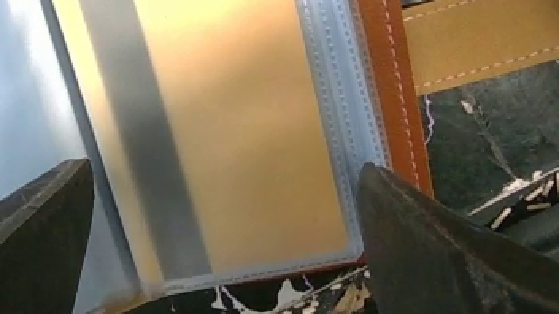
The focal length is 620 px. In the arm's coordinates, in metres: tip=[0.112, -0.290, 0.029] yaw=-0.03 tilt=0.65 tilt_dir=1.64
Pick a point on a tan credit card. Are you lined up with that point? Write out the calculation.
Tan credit card: at (177, 15)
Where the gripper would land if lowered straight down: (223, 179)
Error right in the image ≈ -0.010 m
Error up in the image ≈ 0.039 m
Image right, in the arm's axes = (cos(yaw), sin(yaw)) = (cos(-0.03), sin(-0.03)) = (1.000, -0.030)
Image up, in the arm's axes = (-sin(yaw), cos(yaw)) = (0.030, 1.000)
Move = error right × image right + error up × image up = -0.010 × (1.000, -0.030) + 0.039 × (0.030, 1.000) = (-0.009, 0.039) m
Target = tip + move = (0.112, -0.290) + (-0.009, 0.039) = (0.103, -0.251) m
Distance to move = √((-0.009)² + 0.039²) = 0.040 m
Lined up (within 0.02 m)? 0.040 ≥ 0.02, so no
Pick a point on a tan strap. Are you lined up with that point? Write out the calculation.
Tan strap: at (508, 26)
Where the gripper would land if lowered straight down: (223, 179)
Error right in the image ≈ 0.065 m
Error up in the image ≈ 0.037 m
Image right, in the arm's axes = (cos(yaw), sin(yaw)) = (cos(-0.03), sin(-0.03)) = (1.000, -0.030)
Image up, in the arm's axes = (-sin(yaw), cos(yaw)) = (0.030, 1.000)
Move = error right × image right + error up × image up = 0.065 × (1.000, -0.030) + 0.037 × (0.030, 1.000) = (0.066, 0.035) m
Target = tip + move = (0.112, -0.290) + (0.066, 0.035) = (0.178, -0.255) m
Distance to move = √(0.066² + 0.035²) = 0.075 m
Lined up (within 0.02 m)? 0.075 ≥ 0.02, so no
